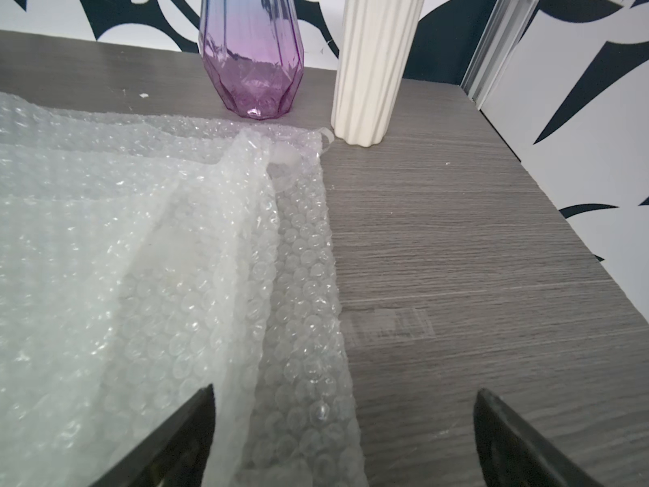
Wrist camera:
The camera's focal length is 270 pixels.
**Question:** the move, not forward, that aims the claw at the matte white vase located at (369, 71)?
(A) right 1.4 centimetres and up 10.7 centimetres (B) right 1.4 centimetres and down 10.7 centimetres
**Answer:** A

**Question:** What forward distance along the approach axis separates the fingertips from the matte white vase located at (369, 71)?
(A) 11.4 centimetres (B) 19.6 centimetres
**Answer:** B

